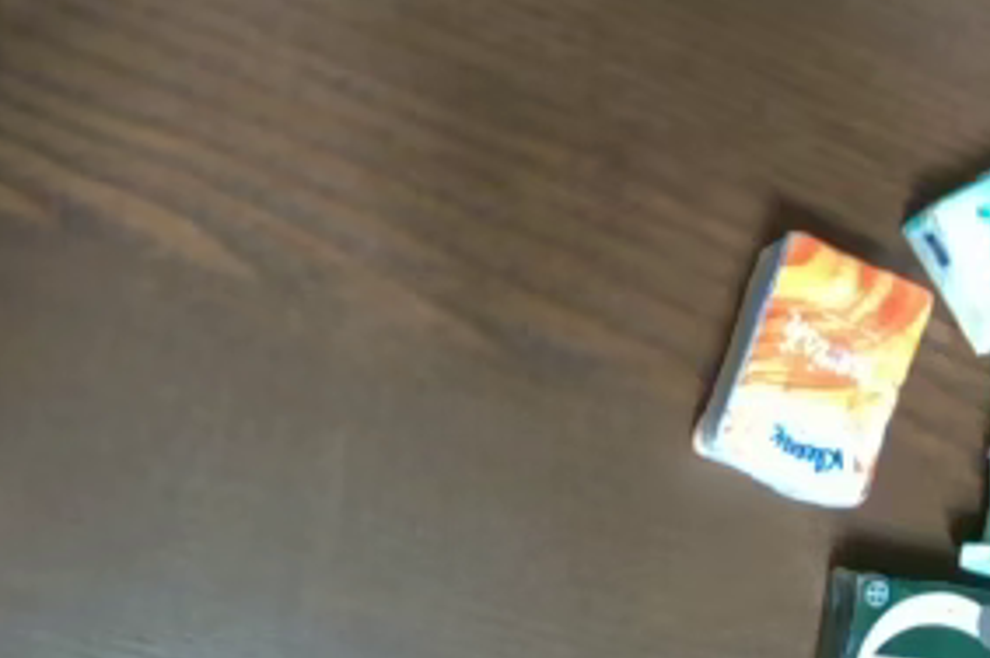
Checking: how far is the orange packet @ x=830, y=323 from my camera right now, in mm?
351
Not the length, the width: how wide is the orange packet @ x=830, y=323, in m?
0.055
